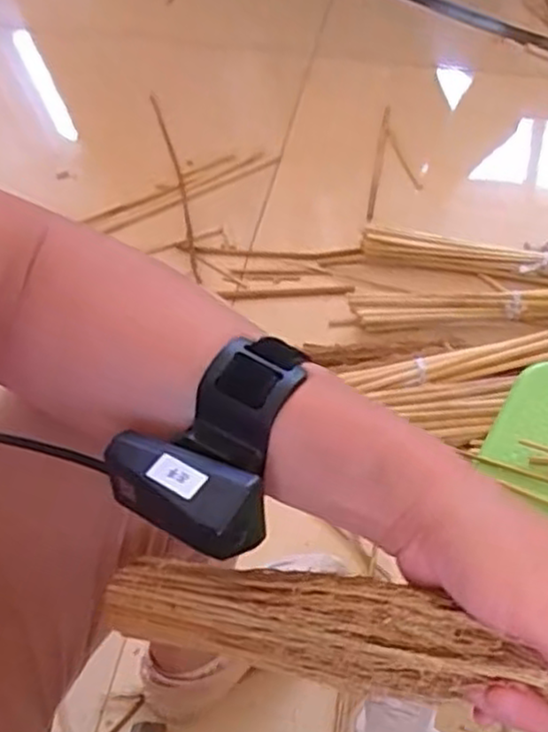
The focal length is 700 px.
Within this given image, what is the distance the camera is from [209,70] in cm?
146.3

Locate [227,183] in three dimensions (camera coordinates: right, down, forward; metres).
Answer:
(-0.057, -0.268, 1.260)

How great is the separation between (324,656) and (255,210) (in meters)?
1.060

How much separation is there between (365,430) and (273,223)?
1.180m

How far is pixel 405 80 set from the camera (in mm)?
1296

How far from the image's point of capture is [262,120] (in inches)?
55.70

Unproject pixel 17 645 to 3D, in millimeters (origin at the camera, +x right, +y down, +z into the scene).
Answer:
(-144, 162, 403)

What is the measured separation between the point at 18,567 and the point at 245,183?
94.2 centimetres

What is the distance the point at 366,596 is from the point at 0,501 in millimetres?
224

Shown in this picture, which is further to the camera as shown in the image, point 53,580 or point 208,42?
point 208,42

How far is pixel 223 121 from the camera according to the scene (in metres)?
1.452

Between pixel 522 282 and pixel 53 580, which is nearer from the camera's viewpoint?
pixel 53 580

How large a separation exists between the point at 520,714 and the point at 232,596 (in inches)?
5.77

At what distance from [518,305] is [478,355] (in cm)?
10.1

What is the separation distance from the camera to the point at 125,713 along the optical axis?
0.701m

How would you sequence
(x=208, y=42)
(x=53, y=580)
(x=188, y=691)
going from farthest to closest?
(x=208, y=42), (x=188, y=691), (x=53, y=580)

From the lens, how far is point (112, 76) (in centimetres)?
158.2

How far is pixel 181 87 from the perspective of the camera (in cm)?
149.4

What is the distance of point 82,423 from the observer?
1.157ft

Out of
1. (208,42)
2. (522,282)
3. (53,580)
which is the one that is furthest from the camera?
(208,42)

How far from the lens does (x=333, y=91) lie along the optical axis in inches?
52.62

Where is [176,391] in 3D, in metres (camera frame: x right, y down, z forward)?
(-0.039, 0.015, 0.316)
